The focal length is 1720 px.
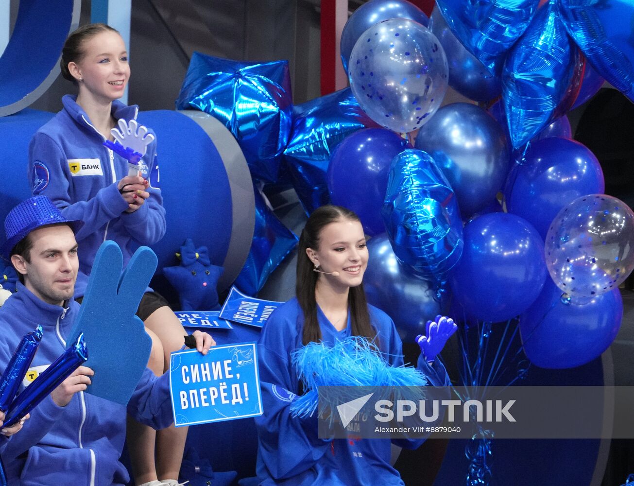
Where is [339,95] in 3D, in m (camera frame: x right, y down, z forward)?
(0.10, -0.65, 7.55)

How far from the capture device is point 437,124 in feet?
19.5

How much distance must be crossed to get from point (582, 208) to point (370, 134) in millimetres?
1221

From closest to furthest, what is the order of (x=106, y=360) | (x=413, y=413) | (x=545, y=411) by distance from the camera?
(x=106, y=360) < (x=413, y=413) < (x=545, y=411)

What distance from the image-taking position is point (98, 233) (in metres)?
5.02

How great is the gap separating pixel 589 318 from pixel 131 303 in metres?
2.27

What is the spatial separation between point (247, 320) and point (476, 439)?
0.92m

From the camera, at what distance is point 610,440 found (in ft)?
21.5

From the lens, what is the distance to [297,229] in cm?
805

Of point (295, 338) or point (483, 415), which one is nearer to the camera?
point (295, 338)

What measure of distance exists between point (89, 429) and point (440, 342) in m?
1.08

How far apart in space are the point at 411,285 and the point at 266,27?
285 inches

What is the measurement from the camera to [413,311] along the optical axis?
5.86 metres

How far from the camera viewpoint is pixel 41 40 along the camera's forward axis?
7.14m

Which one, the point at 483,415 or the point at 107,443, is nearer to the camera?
the point at 107,443

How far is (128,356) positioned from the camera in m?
3.86

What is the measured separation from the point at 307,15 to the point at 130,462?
330 inches

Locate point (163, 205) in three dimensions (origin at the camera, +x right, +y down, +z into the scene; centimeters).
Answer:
(-56, -14, 632)

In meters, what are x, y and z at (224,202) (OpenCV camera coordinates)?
(-0.37, -0.16, 6.80)

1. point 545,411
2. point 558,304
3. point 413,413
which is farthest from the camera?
point 545,411

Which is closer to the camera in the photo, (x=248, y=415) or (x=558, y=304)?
(x=248, y=415)

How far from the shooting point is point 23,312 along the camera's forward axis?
13.1 ft

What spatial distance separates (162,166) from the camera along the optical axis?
6422 mm
